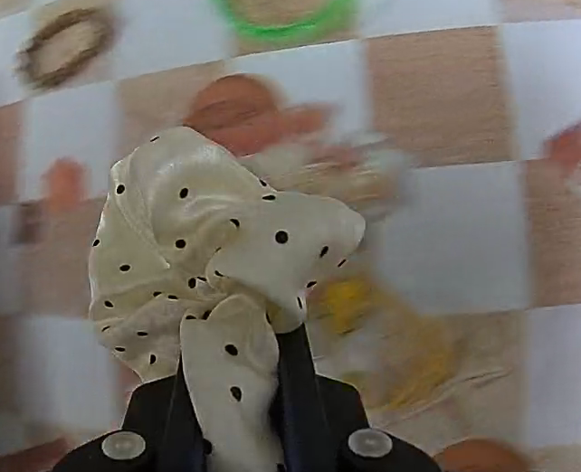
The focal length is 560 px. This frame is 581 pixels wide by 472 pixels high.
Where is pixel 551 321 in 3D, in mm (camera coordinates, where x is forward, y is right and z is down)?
(220, 113, 38)

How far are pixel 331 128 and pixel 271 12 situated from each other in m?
0.069

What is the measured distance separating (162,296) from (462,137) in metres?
0.168

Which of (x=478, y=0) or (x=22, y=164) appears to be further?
(x=22, y=164)

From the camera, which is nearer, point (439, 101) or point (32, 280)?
point (439, 101)

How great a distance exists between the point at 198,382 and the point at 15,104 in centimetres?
27.8

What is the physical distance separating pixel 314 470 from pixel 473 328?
0.171 m

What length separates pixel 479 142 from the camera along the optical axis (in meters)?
0.233

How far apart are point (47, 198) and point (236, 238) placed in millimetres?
219

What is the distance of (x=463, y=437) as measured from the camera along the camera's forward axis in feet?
0.742

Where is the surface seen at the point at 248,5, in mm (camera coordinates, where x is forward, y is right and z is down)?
(265, -20, -116)

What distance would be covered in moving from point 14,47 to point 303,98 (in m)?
0.195

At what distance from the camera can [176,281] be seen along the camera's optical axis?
0.115m

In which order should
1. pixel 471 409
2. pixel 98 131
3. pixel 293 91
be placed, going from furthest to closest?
1. pixel 98 131
2. pixel 293 91
3. pixel 471 409

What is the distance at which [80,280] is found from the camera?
0.924ft

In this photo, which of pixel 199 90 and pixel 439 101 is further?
pixel 199 90

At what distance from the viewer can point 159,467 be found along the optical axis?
0.076 meters

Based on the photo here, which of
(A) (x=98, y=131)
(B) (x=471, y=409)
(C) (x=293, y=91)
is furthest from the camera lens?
(A) (x=98, y=131)

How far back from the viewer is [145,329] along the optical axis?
0.112m

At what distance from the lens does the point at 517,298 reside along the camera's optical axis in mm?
224

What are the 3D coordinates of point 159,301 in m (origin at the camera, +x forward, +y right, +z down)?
(0.113, -0.027, 0.014)

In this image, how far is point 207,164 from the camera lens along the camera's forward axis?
0.409ft

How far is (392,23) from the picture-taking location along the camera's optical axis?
0.246 m
